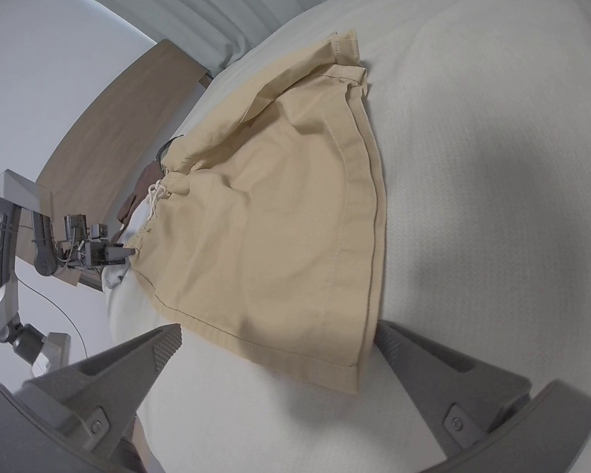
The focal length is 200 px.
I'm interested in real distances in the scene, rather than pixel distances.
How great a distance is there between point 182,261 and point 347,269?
182mm

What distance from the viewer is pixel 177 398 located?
138 mm

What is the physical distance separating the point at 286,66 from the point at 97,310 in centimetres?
124.0

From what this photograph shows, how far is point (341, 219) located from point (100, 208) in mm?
1099

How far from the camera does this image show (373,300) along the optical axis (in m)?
0.088

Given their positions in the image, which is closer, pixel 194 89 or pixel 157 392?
pixel 157 392

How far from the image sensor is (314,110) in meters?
0.143

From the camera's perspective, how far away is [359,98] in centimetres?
12.9

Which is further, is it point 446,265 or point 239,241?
point 239,241

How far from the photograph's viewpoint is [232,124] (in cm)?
19.1

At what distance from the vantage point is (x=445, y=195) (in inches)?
3.34

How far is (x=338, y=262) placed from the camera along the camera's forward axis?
0.340 ft

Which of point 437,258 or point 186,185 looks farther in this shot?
point 186,185

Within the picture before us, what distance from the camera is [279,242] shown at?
13.5 cm

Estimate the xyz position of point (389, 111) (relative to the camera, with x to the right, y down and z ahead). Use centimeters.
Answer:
(6.8, -8.6, 12.3)

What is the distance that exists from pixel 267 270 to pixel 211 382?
0.096m

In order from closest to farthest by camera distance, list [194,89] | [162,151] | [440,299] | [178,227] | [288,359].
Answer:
[440,299], [288,359], [178,227], [162,151], [194,89]

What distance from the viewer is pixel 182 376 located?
0.474 ft

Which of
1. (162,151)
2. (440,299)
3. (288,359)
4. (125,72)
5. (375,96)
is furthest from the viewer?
(125,72)

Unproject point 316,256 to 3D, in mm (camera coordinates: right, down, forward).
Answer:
(12, 11, 114)

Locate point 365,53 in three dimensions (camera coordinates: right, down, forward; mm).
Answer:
(82, -198, 170)

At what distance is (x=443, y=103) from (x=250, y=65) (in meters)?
0.733

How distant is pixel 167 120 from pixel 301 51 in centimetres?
118.0
